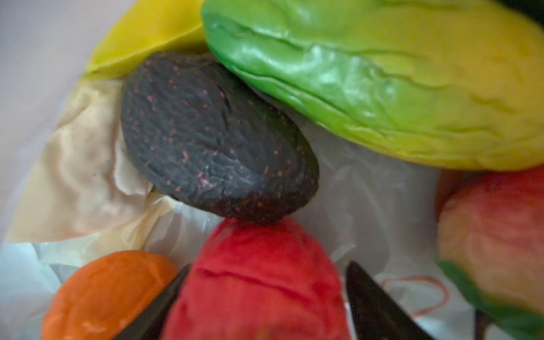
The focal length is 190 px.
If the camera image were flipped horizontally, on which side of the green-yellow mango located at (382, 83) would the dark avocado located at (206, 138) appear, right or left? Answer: right
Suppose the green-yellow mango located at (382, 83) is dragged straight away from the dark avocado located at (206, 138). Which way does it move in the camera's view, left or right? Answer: right
